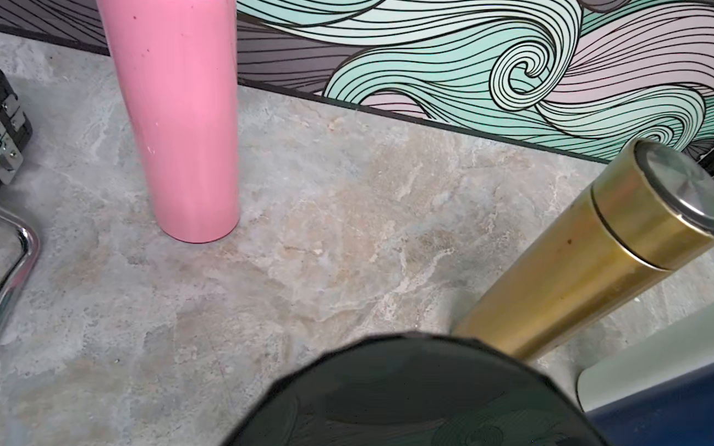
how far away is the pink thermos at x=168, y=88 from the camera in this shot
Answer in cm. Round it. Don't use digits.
twenty-three centimetres

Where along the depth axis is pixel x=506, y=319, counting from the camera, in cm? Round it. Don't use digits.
twenty-five centimetres

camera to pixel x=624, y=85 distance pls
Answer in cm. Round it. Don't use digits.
fifty-four centimetres

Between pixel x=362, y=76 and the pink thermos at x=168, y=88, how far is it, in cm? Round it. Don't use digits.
thirty-three centimetres

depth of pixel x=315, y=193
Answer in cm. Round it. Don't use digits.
forty centimetres

